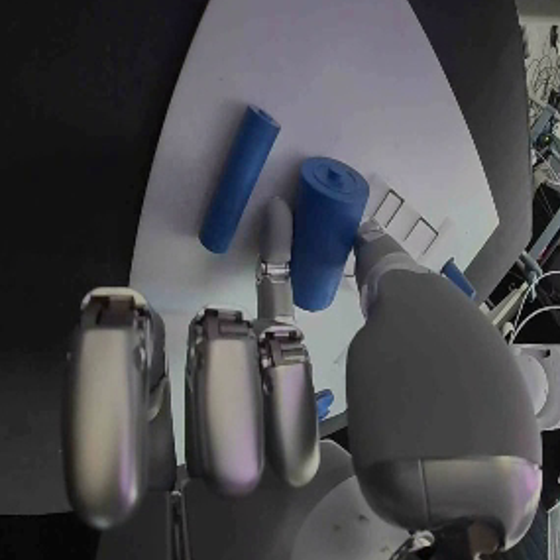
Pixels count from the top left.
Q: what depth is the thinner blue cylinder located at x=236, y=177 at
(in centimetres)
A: The camera is 9.7 cm from the thinner blue cylinder located at x=236, y=177.
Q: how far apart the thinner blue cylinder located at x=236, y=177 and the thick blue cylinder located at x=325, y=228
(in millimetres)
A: Straight line: 41 mm.
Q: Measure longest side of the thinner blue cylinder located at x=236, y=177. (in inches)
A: 2.0 in end to end.
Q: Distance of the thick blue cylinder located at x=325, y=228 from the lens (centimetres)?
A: The thick blue cylinder located at x=325, y=228 sits about 11.4 cm away.
